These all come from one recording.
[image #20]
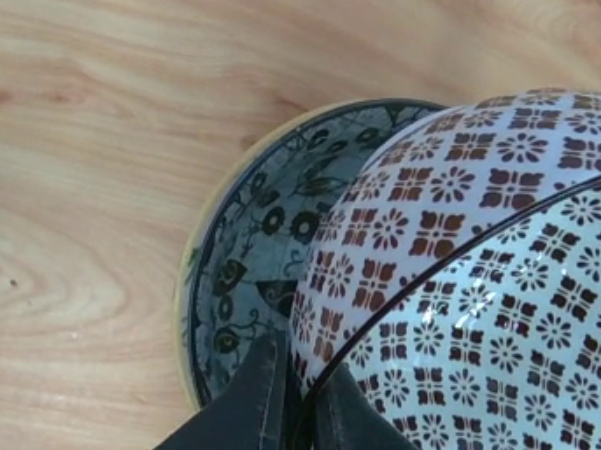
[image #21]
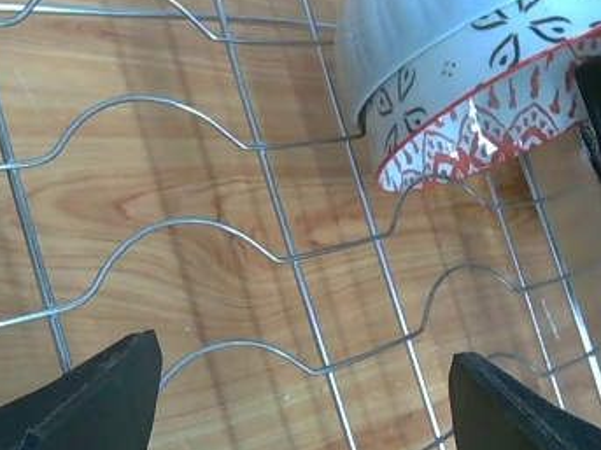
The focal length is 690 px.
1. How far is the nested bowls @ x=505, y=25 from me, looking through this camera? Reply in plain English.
Roughly 7.6 in.
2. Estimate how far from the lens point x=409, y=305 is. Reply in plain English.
About 12.7 in.
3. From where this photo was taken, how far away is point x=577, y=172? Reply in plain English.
Somewhere near 12.4 in.
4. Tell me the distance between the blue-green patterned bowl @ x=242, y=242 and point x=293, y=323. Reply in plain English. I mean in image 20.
It's about 2.4 in.
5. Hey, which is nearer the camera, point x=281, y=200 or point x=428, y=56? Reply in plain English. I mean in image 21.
Should be point x=428, y=56.
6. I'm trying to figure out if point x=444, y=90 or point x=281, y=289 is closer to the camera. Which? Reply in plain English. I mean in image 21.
It looks like point x=444, y=90 is nearer.
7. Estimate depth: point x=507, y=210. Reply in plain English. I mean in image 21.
Roughly 15.7 in.
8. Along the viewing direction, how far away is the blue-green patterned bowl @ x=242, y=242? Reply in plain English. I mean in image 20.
I'd estimate 7.7 in.
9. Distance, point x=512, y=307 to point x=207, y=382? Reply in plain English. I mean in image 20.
Best guess: 3.4 in.
